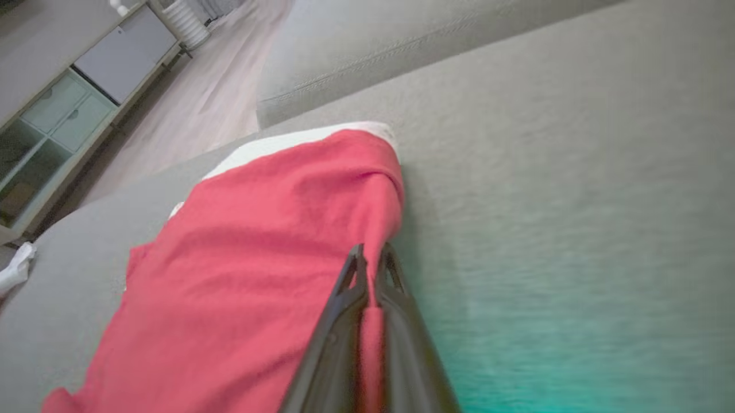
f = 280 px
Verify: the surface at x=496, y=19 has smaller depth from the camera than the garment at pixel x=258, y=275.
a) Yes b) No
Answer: b) No
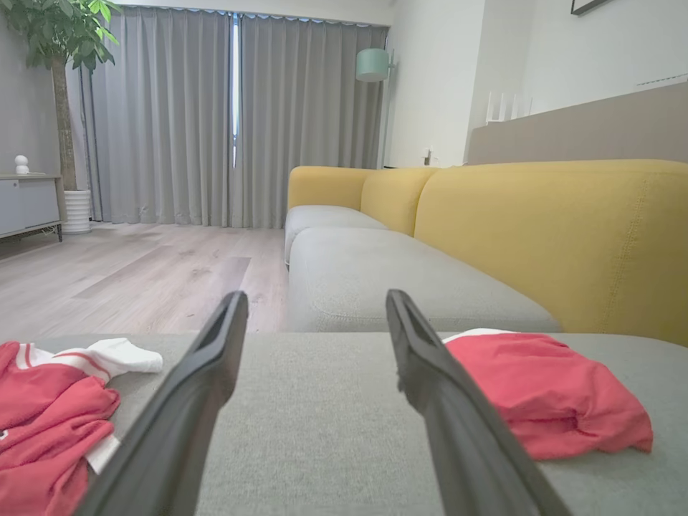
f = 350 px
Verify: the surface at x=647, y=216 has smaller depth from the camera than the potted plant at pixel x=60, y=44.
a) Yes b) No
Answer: a) Yes
